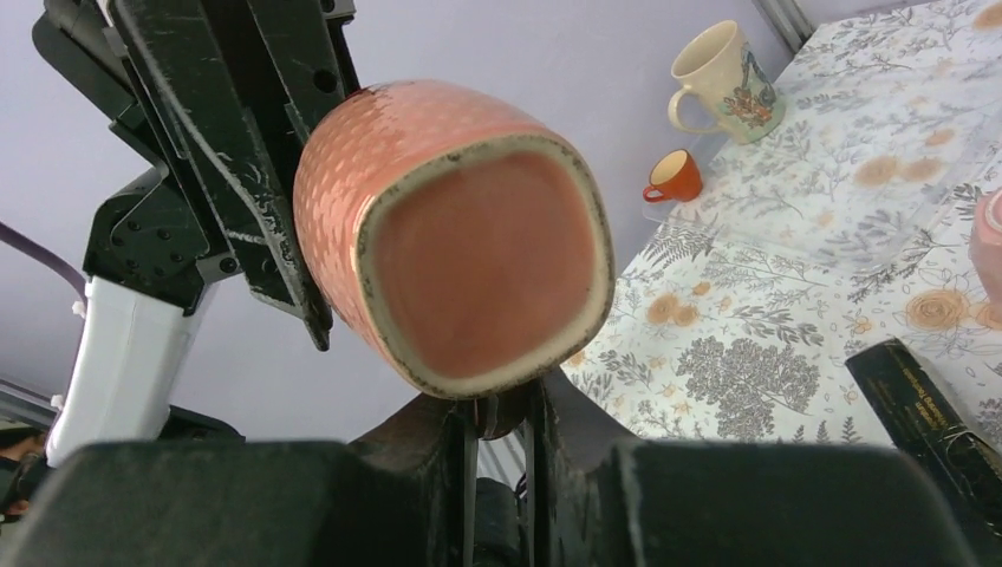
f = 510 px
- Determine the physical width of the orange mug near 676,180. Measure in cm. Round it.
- 7 centimeters
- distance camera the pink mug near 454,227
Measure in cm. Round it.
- 9 centimeters
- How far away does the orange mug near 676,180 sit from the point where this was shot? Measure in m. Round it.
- 0.70 meters
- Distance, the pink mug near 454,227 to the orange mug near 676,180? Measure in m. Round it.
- 0.67 meters
